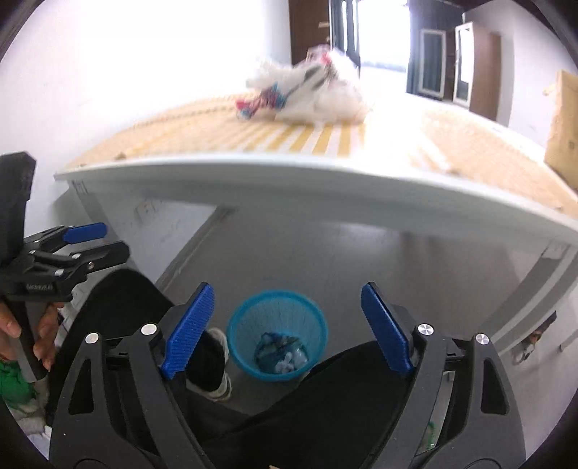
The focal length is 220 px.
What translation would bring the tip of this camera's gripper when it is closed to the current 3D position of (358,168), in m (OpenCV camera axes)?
(0.051, -0.081, 0.023)

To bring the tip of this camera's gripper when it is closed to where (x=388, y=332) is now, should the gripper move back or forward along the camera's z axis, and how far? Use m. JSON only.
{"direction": "back", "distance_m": 0.046}

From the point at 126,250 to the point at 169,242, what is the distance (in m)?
0.902

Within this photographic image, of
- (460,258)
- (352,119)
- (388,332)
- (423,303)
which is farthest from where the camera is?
(460,258)

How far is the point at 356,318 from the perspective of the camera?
0.785 m

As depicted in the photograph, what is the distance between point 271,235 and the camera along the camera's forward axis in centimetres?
119.6

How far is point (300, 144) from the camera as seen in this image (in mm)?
192

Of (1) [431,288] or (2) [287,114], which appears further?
(1) [431,288]

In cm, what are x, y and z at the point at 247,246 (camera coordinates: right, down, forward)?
(-20.8, 8.8, 113.7)

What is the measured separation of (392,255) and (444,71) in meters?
2.867

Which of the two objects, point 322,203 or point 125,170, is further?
point 125,170

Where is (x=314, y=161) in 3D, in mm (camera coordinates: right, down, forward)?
(21, -51, 163)

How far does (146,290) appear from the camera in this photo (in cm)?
34.5

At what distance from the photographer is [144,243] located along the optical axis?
78.8cm

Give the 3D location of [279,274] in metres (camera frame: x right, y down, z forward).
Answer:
(-0.038, 0.205, 0.987)

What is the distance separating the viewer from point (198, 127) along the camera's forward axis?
29.7 cm

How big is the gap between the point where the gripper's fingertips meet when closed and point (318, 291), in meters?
0.814

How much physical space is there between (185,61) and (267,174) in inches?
40.72

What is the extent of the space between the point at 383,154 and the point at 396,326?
0.477ft

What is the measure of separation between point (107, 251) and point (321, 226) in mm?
1152

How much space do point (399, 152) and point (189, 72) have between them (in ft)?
3.509

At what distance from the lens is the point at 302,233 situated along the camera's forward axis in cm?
118.9

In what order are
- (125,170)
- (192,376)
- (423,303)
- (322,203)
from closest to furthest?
(322,203), (125,170), (192,376), (423,303)

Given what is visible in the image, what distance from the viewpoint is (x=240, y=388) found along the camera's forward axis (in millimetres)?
592

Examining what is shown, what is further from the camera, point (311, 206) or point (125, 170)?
point (125, 170)

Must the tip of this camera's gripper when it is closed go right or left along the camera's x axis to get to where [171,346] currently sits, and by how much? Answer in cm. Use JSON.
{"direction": "left", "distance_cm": 4.5}

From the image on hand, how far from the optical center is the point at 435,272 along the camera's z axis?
2.959ft
